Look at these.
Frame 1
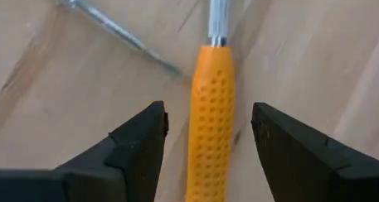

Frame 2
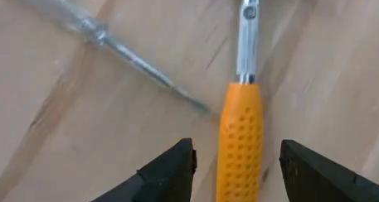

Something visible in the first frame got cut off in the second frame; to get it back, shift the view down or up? down
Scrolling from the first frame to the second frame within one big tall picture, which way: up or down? up
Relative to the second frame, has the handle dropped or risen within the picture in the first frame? risen
